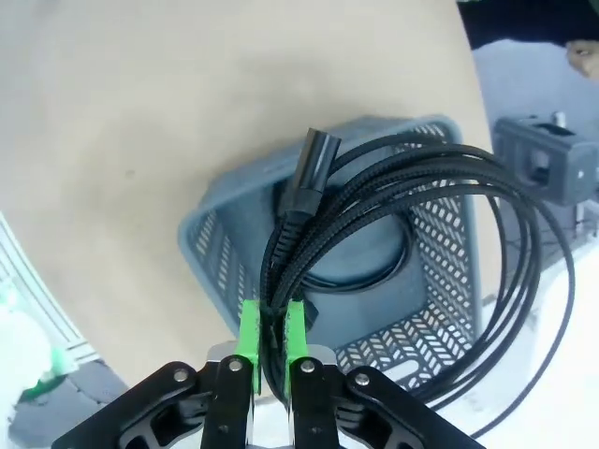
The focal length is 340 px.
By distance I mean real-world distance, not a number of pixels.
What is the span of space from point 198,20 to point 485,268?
489 millimetres

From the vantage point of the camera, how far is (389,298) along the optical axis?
0.436 metres

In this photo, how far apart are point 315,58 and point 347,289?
26.4cm

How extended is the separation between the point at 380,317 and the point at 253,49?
1.195 feet

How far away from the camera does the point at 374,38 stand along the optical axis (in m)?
0.307

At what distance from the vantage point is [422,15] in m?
0.302

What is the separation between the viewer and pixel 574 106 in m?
1.297

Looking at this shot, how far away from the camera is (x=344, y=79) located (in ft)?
1.054

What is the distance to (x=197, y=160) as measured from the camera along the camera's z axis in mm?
329

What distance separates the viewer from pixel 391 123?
0.246m

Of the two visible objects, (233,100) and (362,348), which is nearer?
(233,100)

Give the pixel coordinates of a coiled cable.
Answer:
(374, 179)

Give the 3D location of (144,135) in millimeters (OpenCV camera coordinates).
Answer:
(-155, -98, 308)

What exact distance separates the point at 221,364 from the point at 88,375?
1866 mm

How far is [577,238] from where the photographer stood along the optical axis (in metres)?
1.574

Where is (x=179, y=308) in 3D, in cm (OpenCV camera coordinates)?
(-14.6, 9.1, 39.1)

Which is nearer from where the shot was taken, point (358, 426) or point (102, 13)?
point (358, 426)
